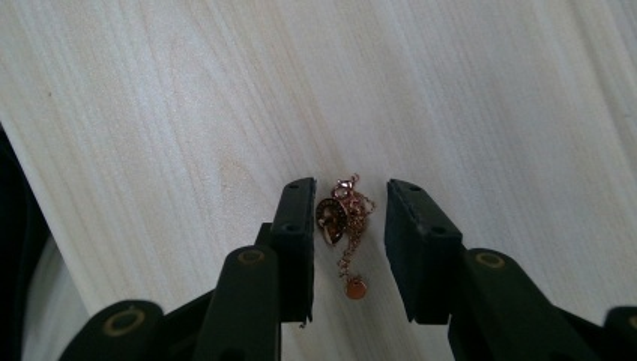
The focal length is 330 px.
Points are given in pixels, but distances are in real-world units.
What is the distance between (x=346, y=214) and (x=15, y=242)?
0.212 meters

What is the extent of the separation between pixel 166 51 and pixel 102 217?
6.3 cm

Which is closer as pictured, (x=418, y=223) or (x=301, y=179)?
(x=418, y=223)

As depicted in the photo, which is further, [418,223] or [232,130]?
[232,130]

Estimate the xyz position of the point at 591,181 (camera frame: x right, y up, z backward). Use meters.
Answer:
(0.092, 0.000, -0.109)

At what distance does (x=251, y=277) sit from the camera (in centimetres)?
6.2

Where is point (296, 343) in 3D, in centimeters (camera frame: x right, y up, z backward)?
(-0.8, -5.9, -11.7)

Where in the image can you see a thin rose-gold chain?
(353, 223)

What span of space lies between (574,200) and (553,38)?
0.179 ft

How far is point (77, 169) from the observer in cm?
11.6

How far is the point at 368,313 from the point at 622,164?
9.9 centimetres

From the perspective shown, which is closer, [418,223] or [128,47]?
[418,223]

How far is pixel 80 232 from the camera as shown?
0.385 feet

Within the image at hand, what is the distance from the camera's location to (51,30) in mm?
113

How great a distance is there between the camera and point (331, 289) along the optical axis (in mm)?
115

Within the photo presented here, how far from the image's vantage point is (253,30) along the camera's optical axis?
11.1cm

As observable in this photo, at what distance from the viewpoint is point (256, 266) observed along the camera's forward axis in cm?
6.5

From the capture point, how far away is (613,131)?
10.8 cm
